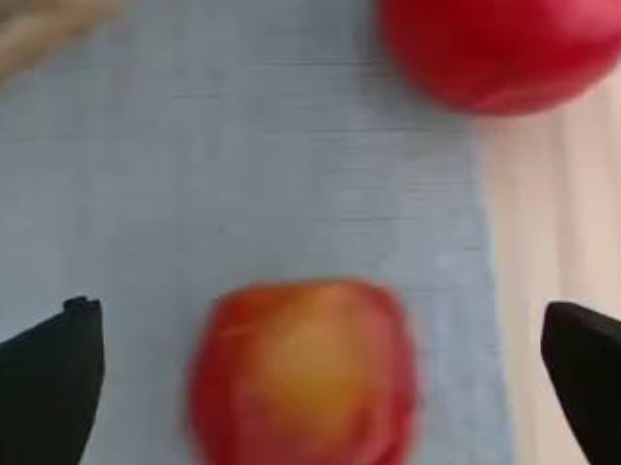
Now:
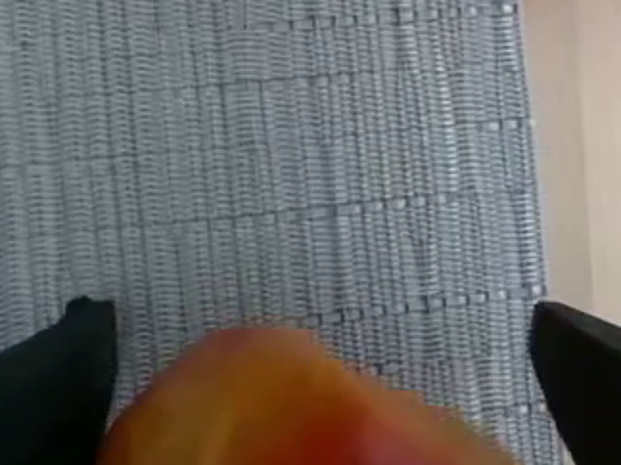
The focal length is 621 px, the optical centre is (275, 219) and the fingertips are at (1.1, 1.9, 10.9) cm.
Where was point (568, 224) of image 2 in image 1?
[515, 311]
